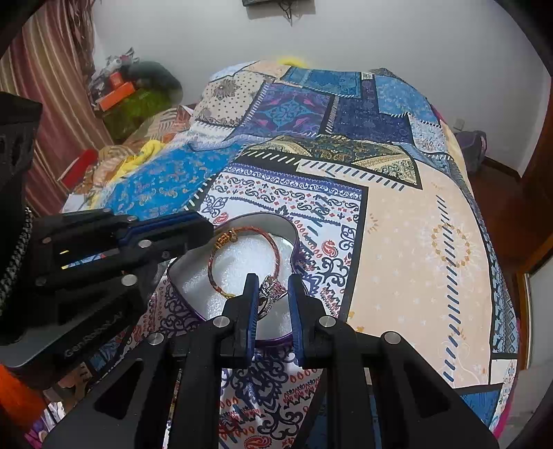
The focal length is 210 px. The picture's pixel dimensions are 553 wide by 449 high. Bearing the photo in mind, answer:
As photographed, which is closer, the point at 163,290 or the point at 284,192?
the point at 163,290

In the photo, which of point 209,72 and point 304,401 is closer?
point 304,401

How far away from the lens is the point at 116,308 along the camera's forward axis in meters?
0.063

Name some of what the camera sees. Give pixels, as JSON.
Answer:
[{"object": "silver stone ring", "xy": [271, 292]}, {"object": "red-and-gold braided bangle", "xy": [241, 257]}, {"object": "striped curtain", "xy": [52, 86]}]

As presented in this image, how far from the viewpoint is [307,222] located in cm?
20.0

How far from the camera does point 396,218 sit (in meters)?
0.192

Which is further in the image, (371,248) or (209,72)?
(209,72)

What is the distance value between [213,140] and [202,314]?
414 mm

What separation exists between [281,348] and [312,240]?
0.096 m

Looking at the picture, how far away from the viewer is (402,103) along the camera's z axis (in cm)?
43.0

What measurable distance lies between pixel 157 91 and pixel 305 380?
1.892 metres

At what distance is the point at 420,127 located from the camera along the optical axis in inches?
15.13

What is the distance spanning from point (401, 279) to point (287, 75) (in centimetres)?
69.2

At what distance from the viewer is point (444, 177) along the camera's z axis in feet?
0.767

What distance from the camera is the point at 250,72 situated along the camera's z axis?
0.536 meters

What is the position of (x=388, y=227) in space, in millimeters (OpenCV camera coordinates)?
(116, -1, 187)

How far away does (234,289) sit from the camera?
141 mm

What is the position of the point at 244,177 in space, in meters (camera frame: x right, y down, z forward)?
(-0.029, -0.059, 0.241)
